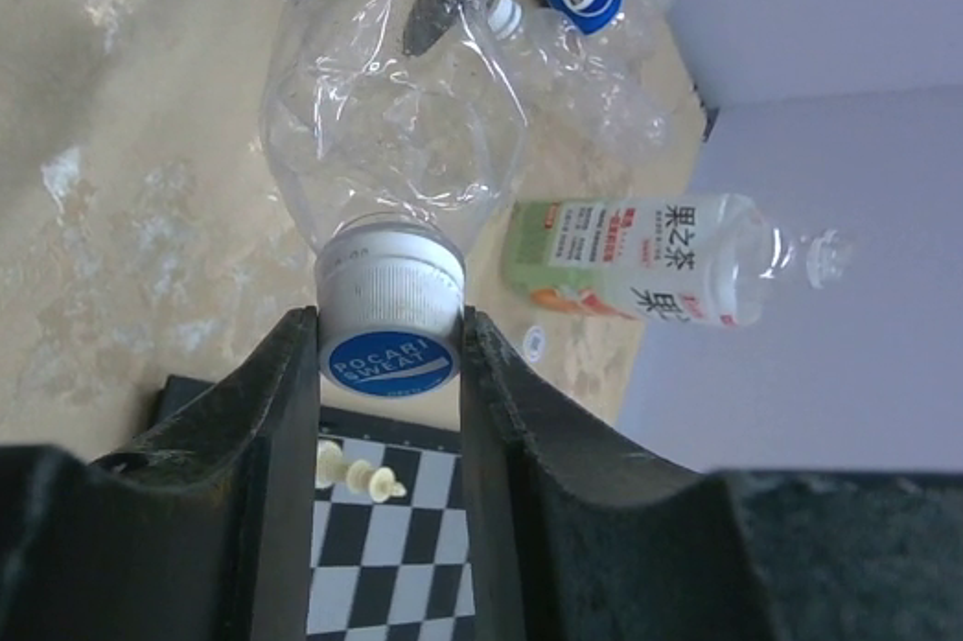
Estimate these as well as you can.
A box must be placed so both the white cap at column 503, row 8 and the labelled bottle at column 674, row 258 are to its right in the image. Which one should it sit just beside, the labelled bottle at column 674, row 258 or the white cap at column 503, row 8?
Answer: the white cap
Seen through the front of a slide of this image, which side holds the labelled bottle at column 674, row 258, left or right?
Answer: right
